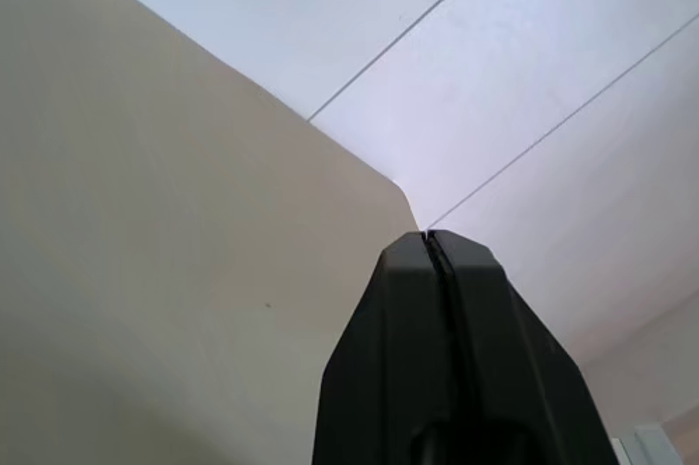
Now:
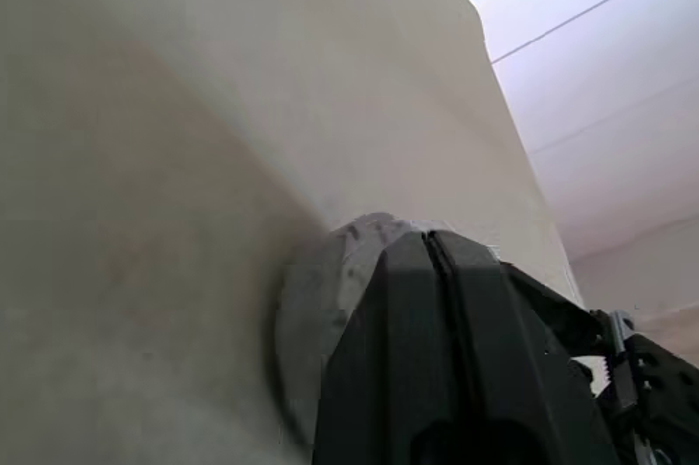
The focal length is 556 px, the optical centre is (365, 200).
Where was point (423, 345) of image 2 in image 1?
on the gripper
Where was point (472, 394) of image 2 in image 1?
on the gripper
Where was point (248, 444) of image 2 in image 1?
out of view
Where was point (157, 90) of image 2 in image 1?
[78, 456]
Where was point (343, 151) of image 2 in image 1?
[264, 420]
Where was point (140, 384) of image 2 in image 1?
out of view
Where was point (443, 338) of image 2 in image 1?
on the gripper
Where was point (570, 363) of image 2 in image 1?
on the gripper
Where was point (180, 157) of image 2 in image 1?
out of view
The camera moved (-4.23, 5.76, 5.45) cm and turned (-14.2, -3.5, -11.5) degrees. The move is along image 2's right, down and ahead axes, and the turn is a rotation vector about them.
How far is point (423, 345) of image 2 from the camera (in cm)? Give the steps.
Same point in image 1: it moves with the camera, so can't triangulate
Depth ≈ 6.5 cm
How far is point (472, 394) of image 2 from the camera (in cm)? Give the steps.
Same point in image 1: it moves with the camera, so can't triangulate
Depth ≈ 6.1 cm
